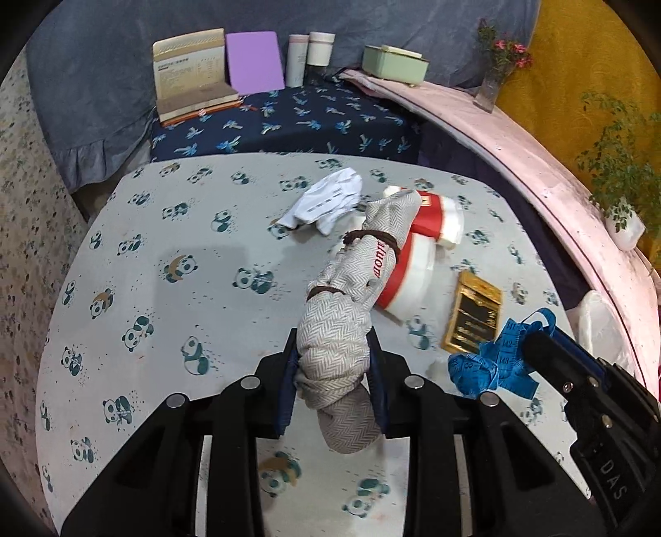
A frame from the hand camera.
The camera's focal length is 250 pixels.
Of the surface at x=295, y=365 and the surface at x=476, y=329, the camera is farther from the surface at x=476, y=329.
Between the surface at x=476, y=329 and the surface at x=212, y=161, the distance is 0.399 m.
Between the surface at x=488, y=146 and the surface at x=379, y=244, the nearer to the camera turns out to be the surface at x=379, y=244.
